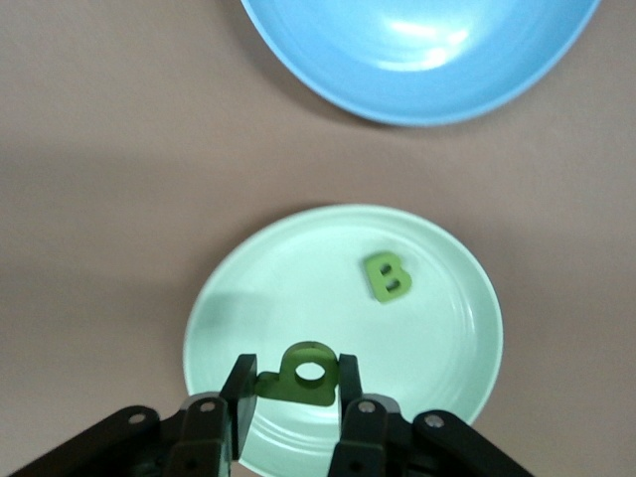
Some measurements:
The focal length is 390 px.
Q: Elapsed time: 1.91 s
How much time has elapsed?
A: The elapsed time is 1.91 s.
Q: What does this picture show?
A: A black gripper holds a green piece with a round hole over a pale green plate that has a green letter B on it, with part of a blue dish at the top.
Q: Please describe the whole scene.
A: A pale green plate and a blue dish, which is cut off by the top edge, sit on a plain brownish surface. A green letter B lies on the green plate. In front of it, two black gripper fingers hold another green piece with a round hole in it.
Q: Which has more distance from the camera: the spot at (599, 443) or the spot at (203, 322)?
A: the spot at (599, 443)
Q: How much more distant than the spot at (439, 419) is the green letter @ (302, 373)?
A: about 2.2 in
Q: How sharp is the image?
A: The image is somewhat soft and blurry.
